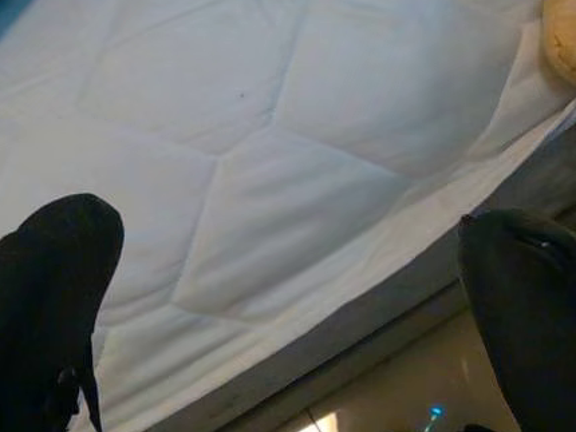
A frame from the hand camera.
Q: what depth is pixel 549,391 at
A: 7.8 centimeters
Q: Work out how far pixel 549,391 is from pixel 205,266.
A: 22.8 centimeters
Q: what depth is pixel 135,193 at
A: 28.4 centimeters
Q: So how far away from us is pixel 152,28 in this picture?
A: 30.2 centimeters
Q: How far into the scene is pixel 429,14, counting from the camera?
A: 29.4 centimeters
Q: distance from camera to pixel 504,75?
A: 30.3 centimeters
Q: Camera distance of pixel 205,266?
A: 29.1 centimeters
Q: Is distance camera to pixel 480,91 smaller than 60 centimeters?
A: Yep
